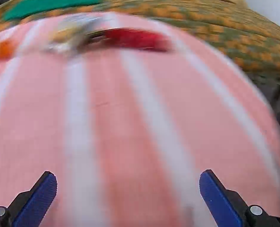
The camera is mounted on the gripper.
The pale crinkly snack bag at <73, 33> is how far from the bed at <218, 15>? Tell me briefly.
Answer:
Somewhere around 639 millimeters.
Less than 100 millimeters between the lens and the small orange wrapper at <3, 49>?
Answer:
No
camera to the long red packet at <137, 37> longer than camera to the bed at <218, 15>?
Answer:
No
What's the distance to the spot at pixel <243, 67> from the camera position? Tell me briefly.
Answer:
About 605 millimeters from the camera.
How far away does the spot at pixel <39, 161> sit from the point where this was shot? Tell me briefly.
Answer:
That's 138 millimeters.
400 millimeters: is the pale crinkly snack bag at <73, 33> farther than that from the camera?
Answer:
No
